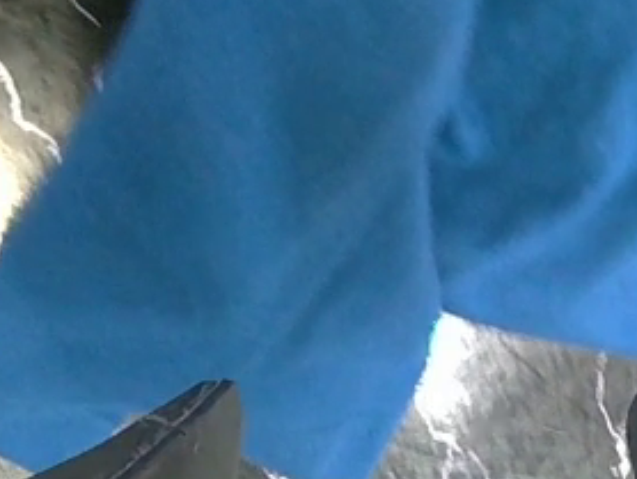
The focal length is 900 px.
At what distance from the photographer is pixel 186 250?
0.184 meters

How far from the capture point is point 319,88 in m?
0.169

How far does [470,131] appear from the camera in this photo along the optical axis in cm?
18.7

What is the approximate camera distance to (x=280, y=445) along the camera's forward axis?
0.225 metres

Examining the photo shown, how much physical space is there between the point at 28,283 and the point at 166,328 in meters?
0.031

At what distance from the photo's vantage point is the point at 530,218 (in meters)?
0.189

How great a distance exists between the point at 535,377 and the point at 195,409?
0.477 ft

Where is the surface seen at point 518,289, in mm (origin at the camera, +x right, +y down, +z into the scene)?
(46, 12, 201)

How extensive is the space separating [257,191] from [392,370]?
66 mm

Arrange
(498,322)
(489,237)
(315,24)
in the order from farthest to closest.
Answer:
(498,322) > (489,237) > (315,24)

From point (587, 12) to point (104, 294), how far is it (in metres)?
0.114

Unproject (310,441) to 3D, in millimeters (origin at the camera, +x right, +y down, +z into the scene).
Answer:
(-2, 51, 225)

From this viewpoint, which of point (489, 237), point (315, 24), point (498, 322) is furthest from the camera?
point (498, 322)

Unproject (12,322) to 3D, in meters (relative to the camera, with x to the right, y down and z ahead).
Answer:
(-0.064, 0.018, 0.198)

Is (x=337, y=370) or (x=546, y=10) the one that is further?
(x=337, y=370)

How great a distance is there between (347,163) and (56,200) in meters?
0.063

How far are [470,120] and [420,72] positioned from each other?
0.027 metres

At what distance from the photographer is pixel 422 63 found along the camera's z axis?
163 mm

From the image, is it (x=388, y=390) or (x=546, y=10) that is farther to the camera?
(x=388, y=390)

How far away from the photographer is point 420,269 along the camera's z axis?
7.31 inches

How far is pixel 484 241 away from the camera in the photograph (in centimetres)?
19.0

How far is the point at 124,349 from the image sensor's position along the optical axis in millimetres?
196

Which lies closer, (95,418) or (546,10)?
(546,10)
